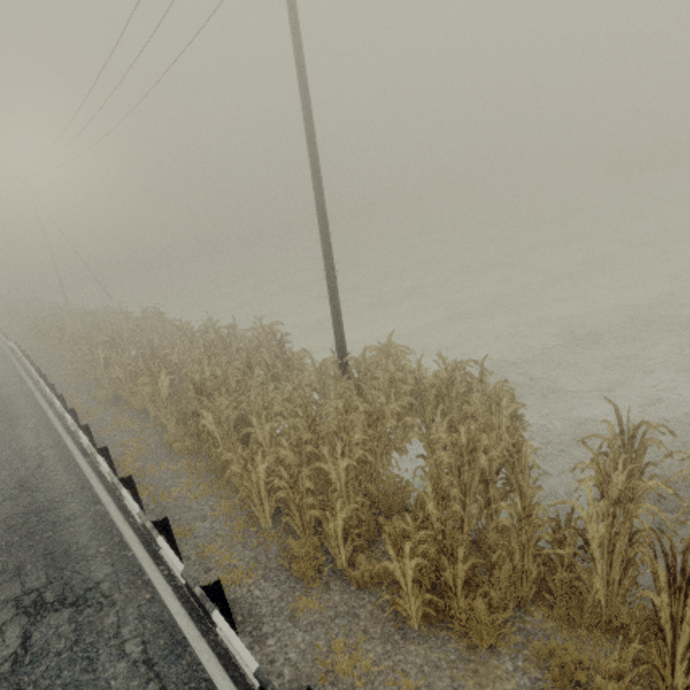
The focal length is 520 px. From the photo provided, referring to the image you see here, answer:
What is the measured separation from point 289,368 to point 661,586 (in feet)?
33.5

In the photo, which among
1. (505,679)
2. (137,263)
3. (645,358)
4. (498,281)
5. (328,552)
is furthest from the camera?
(137,263)

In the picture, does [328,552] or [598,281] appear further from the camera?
[598,281]

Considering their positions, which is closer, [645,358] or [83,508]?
[83,508]

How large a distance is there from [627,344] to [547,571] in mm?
9790

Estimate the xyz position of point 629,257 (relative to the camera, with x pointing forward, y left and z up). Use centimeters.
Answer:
(2391, -1205, 379)

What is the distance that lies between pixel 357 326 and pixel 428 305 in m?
3.33

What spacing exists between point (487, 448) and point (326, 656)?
10.8 feet

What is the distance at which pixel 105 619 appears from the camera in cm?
694

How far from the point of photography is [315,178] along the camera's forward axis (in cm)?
1245

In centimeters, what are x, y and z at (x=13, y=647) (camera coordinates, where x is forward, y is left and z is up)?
(664, 460, -419)

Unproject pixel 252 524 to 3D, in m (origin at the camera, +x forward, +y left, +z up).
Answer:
(8.80, 1.65, -3.12)

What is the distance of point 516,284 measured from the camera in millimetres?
23154

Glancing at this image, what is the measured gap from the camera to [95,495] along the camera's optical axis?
10.5 meters

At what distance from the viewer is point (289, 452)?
884 cm

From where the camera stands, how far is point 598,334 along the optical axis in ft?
50.6

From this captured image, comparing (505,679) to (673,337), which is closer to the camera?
(505,679)

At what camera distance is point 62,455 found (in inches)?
505

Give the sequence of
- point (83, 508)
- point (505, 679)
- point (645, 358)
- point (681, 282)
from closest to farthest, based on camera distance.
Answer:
point (505, 679), point (83, 508), point (645, 358), point (681, 282)
